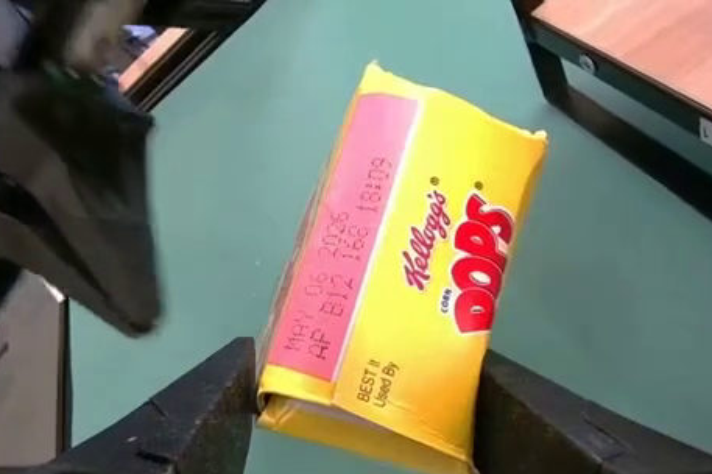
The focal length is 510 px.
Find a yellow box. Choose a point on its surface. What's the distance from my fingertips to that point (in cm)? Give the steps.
Where the fingertips would meet: pixel (362, 363), depth ≈ 10.9 cm
Yellow box: pixel (377, 332), depth ≈ 8.4 cm
Forward = object depth - fingertip depth = 8.4 - 10.9 = -2.5 cm
Right of the fingertips ≈ 0.0 cm
Down from the fingertips ≈ -0.9 cm
Total distance = √(forward² + right² + down²) = √((-2.5)² + 0.0² + (-0.9)²) = 2.7 cm
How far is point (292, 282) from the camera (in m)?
0.09
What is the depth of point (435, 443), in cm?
8.3
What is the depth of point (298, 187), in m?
0.27
